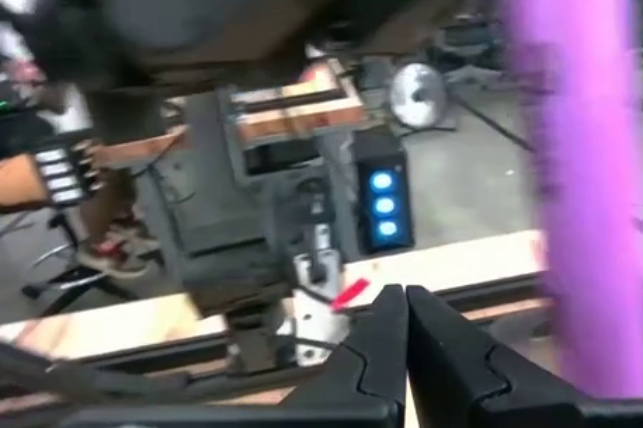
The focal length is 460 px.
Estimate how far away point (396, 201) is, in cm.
202.6
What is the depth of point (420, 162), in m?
3.277
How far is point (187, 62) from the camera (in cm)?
8.7
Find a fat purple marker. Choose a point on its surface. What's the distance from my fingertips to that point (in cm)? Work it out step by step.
Where the fingertips would meet: pixel (413, 308), depth ≈ 10.9 cm
Fat purple marker: pixel (570, 25), depth ≈ 7.2 cm
Forward = object depth - fingertip depth = 7.2 - 10.9 = -3.7 cm
Right of the fingertips ≈ 2.1 cm
Down from the fingertips ≈ -5.1 cm
Distance = √(forward² + right² + down²) = √((-3.7)² + 2.1² + (-5.1)²) = 6.6 cm
